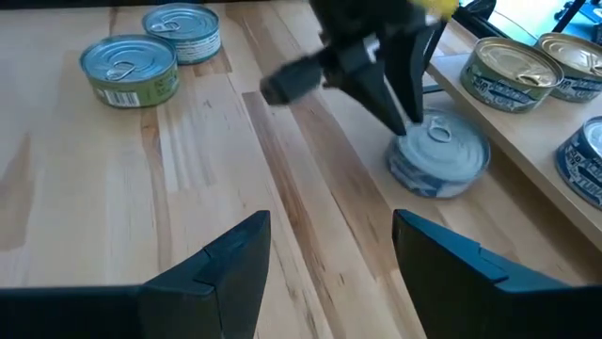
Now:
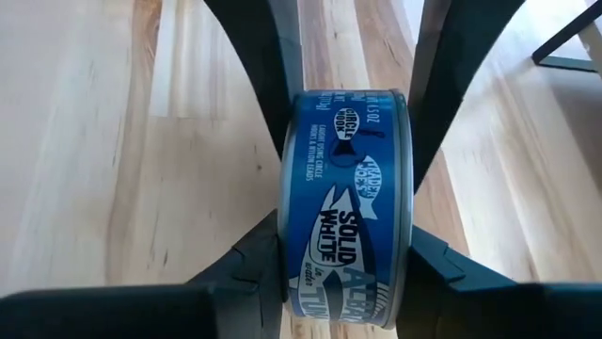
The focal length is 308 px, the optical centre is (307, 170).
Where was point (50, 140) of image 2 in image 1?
[111, 223]
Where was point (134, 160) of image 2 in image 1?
[165, 221]
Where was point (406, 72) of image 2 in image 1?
[326, 122]
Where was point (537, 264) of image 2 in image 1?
[447, 215]
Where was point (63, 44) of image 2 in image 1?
[104, 167]
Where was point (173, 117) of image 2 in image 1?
[182, 189]
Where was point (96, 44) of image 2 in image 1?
[124, 161]
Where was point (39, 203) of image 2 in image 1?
[114, 260]
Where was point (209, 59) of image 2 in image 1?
[196, 150]
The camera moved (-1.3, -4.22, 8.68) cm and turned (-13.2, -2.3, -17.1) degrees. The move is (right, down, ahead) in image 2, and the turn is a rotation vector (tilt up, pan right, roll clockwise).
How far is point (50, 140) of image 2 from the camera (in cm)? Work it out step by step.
In image 1: (111, 223)
Lens distortion: small
With the camera's turn undone = (111, 223) rotated by (13.2, 2.3, 17.1) degrees = (130, 95)
Parallax in x = 130 − 50 = 80 px
Pixels from centre = 130 − 307 = -177 px
Depth = (focal length × move right − pixels from centre × move ahead) ÷ parallax = (308 × (-1.3) − (-177) × 8.68) ÷ 80 = (-400.4 − (-1536.36)) ÷ 80 = 1135.96 ÷ 80 = 14.2 cm
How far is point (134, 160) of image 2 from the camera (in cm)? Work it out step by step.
In image 1: (165, 221)
Lens distortion: small
With the camera's turn undone = (165, 221) rotated by (13.2, 2.3, 17.1) degrees = (181, 109)
Parallax in y = 109 − 160 = -51 px
Pixels from centre = 109 − 170 = -61 px
Depth = (focal length × move down − pixels from centre × move ahead) ÷ parallax = (308 × (-4.22) − (-61) × 8.68) ÷ (-51) = (-1299.76 − (-529.48)) ÷ (-51) = -770.28 ÷ (-51) = 15.1 cm
